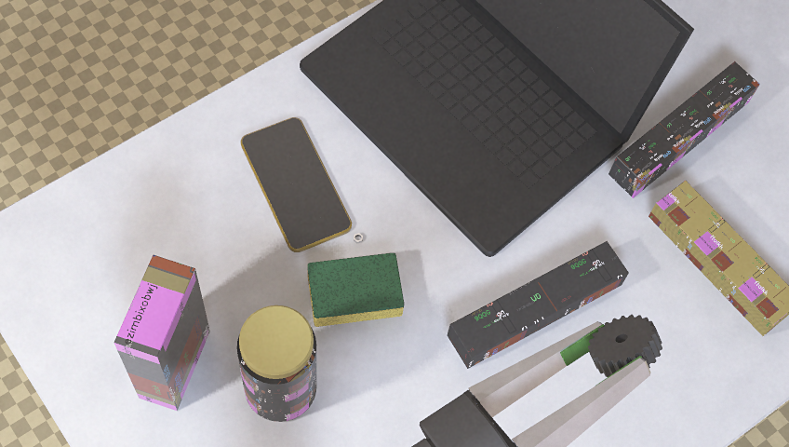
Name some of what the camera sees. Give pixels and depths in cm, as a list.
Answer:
- gear (624, 344): 98.1 cm
- sponge (354, 290): 130.9 cm

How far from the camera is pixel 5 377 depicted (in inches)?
74.92

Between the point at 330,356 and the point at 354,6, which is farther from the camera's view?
the point at 354,6

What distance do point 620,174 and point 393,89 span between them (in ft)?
0.907

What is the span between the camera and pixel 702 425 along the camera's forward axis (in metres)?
1.303

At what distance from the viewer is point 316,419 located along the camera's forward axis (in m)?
1.282

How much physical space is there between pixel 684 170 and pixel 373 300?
400 mm

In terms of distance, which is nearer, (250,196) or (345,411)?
(345,411)

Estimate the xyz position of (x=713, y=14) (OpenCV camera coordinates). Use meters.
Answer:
(0.389, -0.255, 1.521)

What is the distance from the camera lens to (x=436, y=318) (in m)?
1.336

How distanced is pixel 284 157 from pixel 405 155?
5.35 inches

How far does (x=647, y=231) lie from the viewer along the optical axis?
54.84 inches

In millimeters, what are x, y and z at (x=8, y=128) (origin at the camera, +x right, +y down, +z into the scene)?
(-644, -158, 2081)

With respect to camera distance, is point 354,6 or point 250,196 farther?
point 354,6

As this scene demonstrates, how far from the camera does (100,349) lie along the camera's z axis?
130.1 centimetres

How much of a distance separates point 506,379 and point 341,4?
4.374 feet

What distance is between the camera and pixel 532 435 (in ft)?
3.084

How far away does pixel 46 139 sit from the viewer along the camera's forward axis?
2.077 metres
